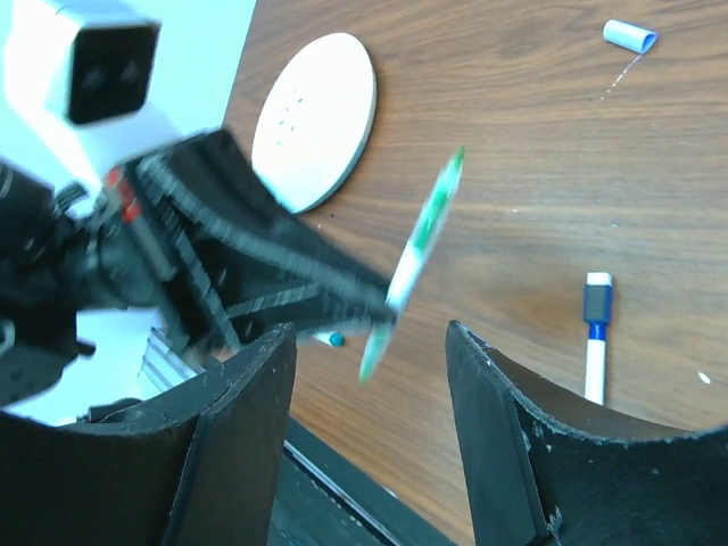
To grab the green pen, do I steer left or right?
right

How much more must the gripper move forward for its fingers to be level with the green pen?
approximately 47 mm

